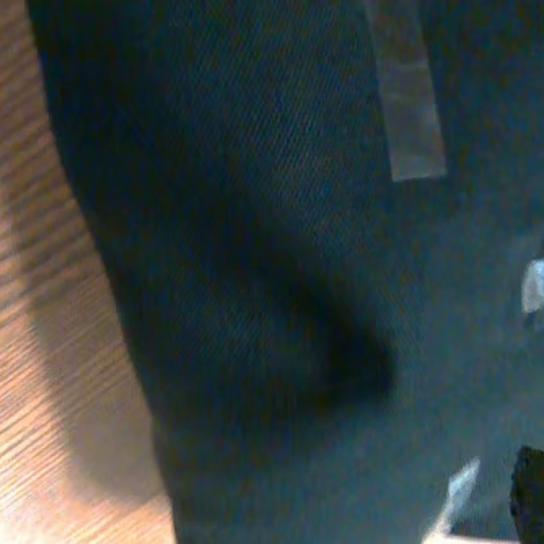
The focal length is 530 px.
Measured only along the gripper's pointing direction, how far away from the fingertips is the black garment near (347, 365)?
(A) 0.030 m (B) 0.021 m (C) 0.044 m (D) 0.015 m
C

Is the black garment right of the gripper or left of it?
(A) left (B) right
B

